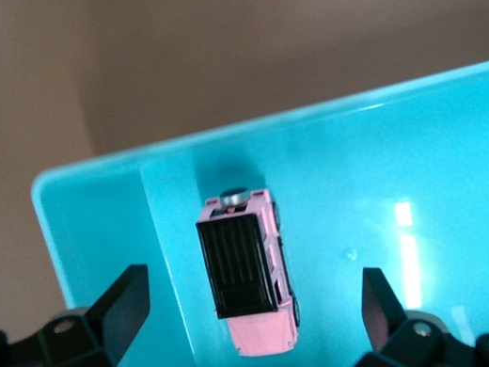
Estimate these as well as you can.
Aligning the TCP with the turquoise bin near (440, 151) requires a shift to the right.
The lateral correction needed for the pink jeep toy near (247, 282) is to the left.
The fingertips would draw level with the pink jeep toy near (247, 282) after a forward move of 7 centimeters.
The TCP, moving up or down in the tool frame to center on the pink jeep toy near (247, 282), needs to go 4 centimeters down.
The gripper, to aim squarely at the turquoise bin near (440, 151), must move in the image up.
